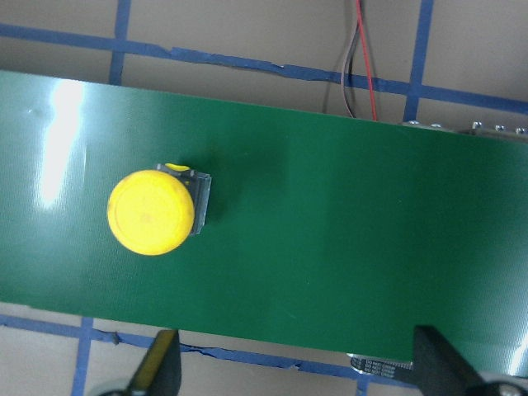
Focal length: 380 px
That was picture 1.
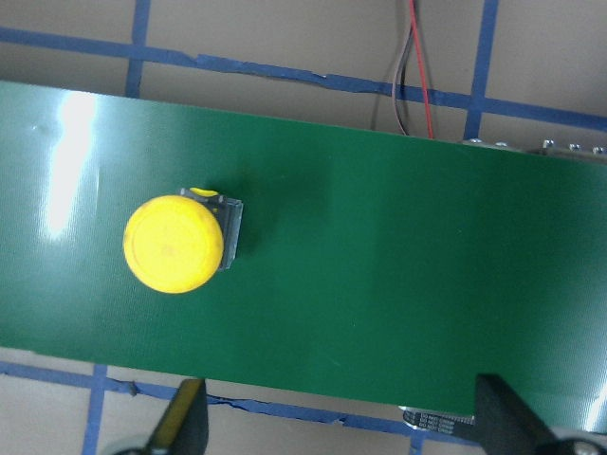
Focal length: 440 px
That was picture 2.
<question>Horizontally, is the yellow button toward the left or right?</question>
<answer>left</answer>
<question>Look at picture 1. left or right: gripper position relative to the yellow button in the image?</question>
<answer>right</answer>
